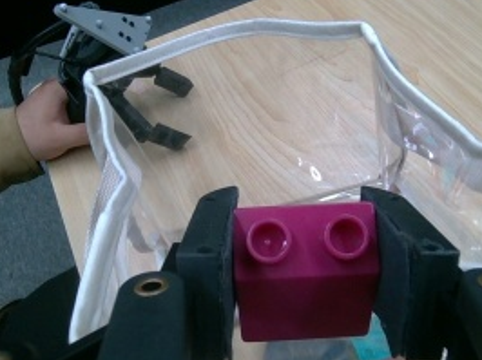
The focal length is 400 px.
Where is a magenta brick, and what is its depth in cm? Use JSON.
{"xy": [305, 250], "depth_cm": 8.9}
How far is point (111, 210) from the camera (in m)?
0.163
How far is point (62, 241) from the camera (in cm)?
108.7
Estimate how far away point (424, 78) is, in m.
0.460
